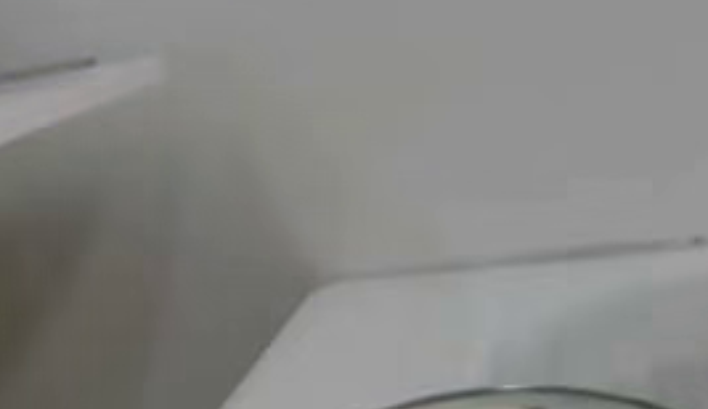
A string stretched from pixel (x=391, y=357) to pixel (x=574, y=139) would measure 23.1 centimeters.
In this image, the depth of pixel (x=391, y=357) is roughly 58.2 centimeters.
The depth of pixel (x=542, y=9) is 65.1 centimeters.
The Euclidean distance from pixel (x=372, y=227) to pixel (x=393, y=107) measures 10.3 centimeters.
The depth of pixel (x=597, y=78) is 65.5 centimeters.
